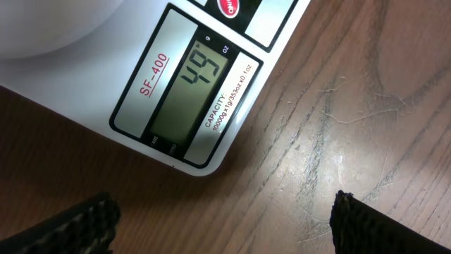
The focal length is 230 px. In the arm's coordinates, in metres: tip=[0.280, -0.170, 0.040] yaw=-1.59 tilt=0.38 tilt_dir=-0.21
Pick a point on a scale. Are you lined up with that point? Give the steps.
Scale: at (157, 81)
Going straight down, the gripper lands at: (219, 172)
Offset right in the picture ~ -0.034 m
Offset up in the picture ~ 0.055 m
Picture right, in the arm's axes = (cos(yaw), sin(yaw)) = (cos(-1.59), sin(-1.59)) = (-0.019, -1.000)
Picture up, in the arm's axes = (-sin(yaw), cos(yaw)) = (1.000, -0.019)
Move = offset right * picture right + offset up * picture up = -0.034 * (-0.019, -1.000) + 0.055 * (1.000, -0.019) = (0.056, 0.033) m
New position = tip + move = (0.280, -0.170) + (0.056, 0.033) = (0.336, -0.137) m
Length of the move = sqrt(0.056**2 + 0.033**2) = 0.065 m
Lined up (within 0.02 m)? 0.065 >= 0.02, so no
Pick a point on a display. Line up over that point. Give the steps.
Display: at (204, 65)
Going straight down, the gripper lands at: (219, 172)
Offset right in the picture ~ -0.009 m
Offset up in the picture ~ 0.064 m
Picture right, in the arm's axes = (cos(yaw), sin(yaw)) = (cos(-1.59), sin(-1.59)) = (-0.019, -1.000)
Picture up, in the arm's axes = (-sin(yaw), cos(yaw)) = (1.000, -0.019)
Move = offset right * picture right + offset up * picture up = -0.009 * (-0.019, -1.000) + 0.064 * (1.000, -0.019) = (0.064, 0.008) m
New position = tip + move = (0.280, -0.170) + (0.064, 0.008) = (0.344, -0.162) m
Length of the move = sqrt(0.064**2 + 0.008**2) = 0.064 m
Already lined up (within 0.02 m)? 0.064 >= 0.02, so no
